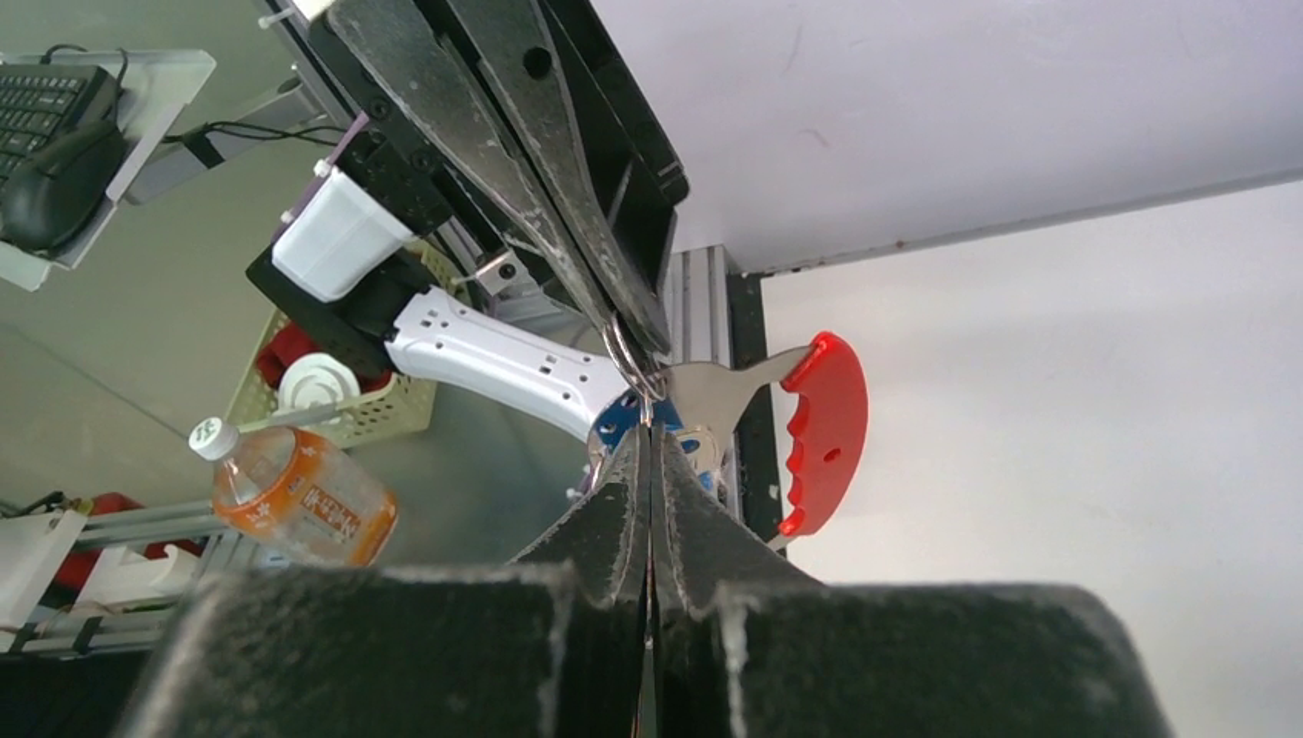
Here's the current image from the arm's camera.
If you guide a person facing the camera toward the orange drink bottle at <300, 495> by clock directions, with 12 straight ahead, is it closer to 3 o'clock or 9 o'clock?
3 o'clock
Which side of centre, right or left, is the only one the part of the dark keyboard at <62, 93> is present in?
left
